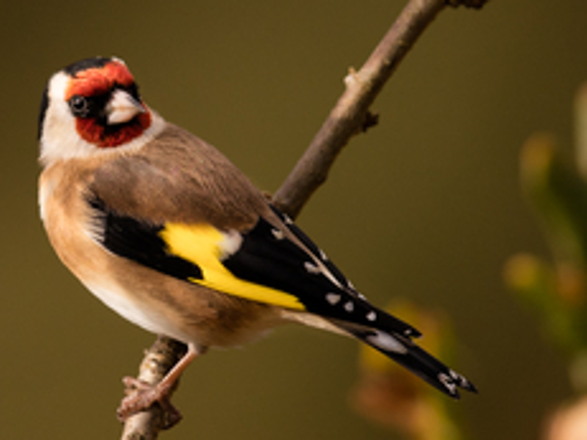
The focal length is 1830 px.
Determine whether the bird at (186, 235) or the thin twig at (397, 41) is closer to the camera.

the thin twig

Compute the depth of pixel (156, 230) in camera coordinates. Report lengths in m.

0.499 metres

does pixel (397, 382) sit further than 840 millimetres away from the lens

no

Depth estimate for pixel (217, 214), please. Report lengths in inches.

19.0 inches

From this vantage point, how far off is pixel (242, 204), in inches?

18.9 inches

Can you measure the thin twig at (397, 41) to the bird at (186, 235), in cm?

10.5 centimetres

